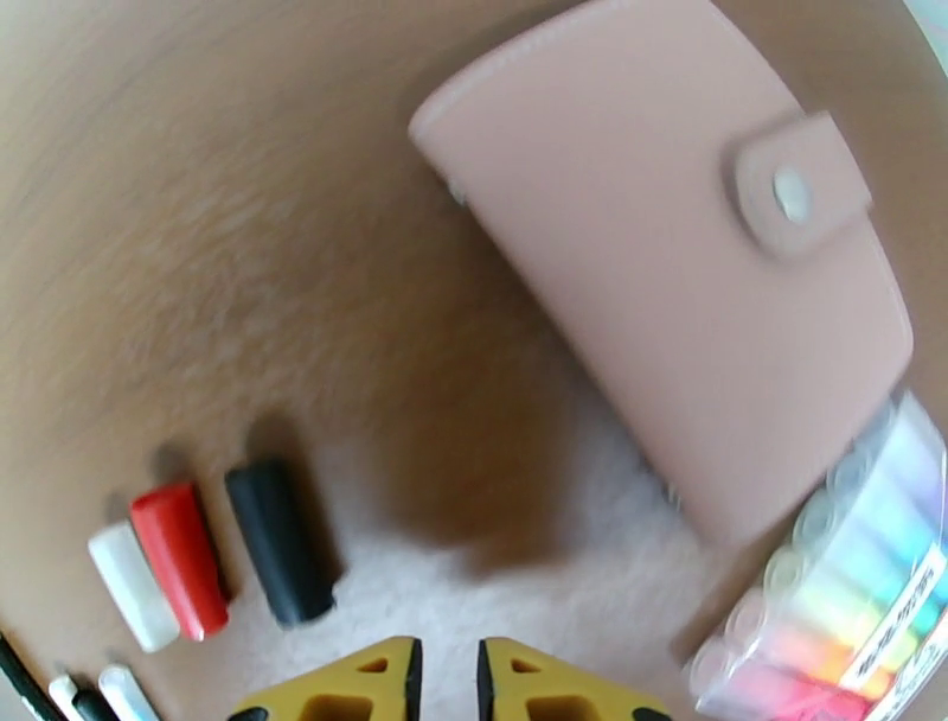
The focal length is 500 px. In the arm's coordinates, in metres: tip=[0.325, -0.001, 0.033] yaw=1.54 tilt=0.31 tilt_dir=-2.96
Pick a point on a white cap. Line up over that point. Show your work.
White cap: at (116, 554)
Spot straight below the gripper: (478, 585)
Error right in the picture: about -0.100 m
Error up in the picture: about 0.002 m
Picture right, in the arm's axes = (cos(yaw), sin(yaw)) = (cos(1.54), sin(1.54)) = (0.031, 1.000)
Picture up, in the arm's axes = (-sin(yaw), cos(yaw)) = (-1.000, 0.031)
Move = error right * picture right + error up * picture up = -0.100 * (0.031, 1.000) + 0.002 * (-1.000, 0.031) = (-0.005, -0.100) m
New position = tip + move = (0.325, -0.001) + (-0.005, -0.100) = (0.320, -0.101) m
Length of the move = sqrt((-0.005)^2 + (-0.100)^2) = 0.100 m
Lined up to begin with (within 0.02 m)? 0.100 >= 0.02, so no
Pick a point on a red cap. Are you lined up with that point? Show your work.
Red cap: at (166, 514)
Spot straight below the gripper: (478, 585)
Error right in the picture: about -0.074 m
Error up in the picture: about 0.019 m
Picture right, in the arm's axes = (cos(yaw), sin(yaw)) = (cos(1.54), sin(1.54)) = (0.031, 1.000)
Picture up, in the arm's axes = (-sin(yaw), cos(yaw)) = (-1.000, 0.031)
Move = error right * picture right + error up * picture up = -0.074 * (0.031, 1.000) + 0.019 * (-1.000, 0.031) = (-0.021, -0.073) m
New position = tip + move = (0.325, -0.001) + (-0.021, -0.073) = (0.304, -0.074) m
Length of the move = sqrt((-0.021)^2 + (-0.073)^2) = 0.076 m
Lined up (within 0.02 m)? 0.076 >= 0.02, so no
